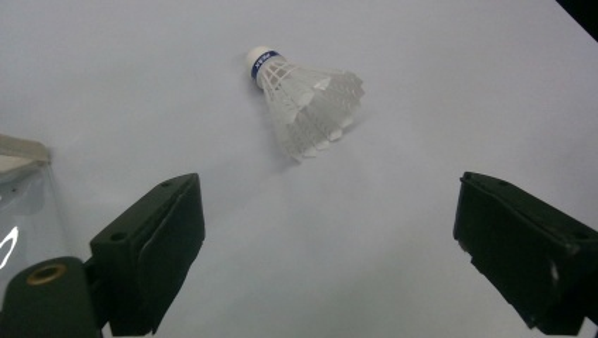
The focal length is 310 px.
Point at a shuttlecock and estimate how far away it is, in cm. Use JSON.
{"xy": [306, 102], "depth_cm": 16.0}
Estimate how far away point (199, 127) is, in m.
0.199
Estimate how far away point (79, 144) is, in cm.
17.8
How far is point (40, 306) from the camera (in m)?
0.052
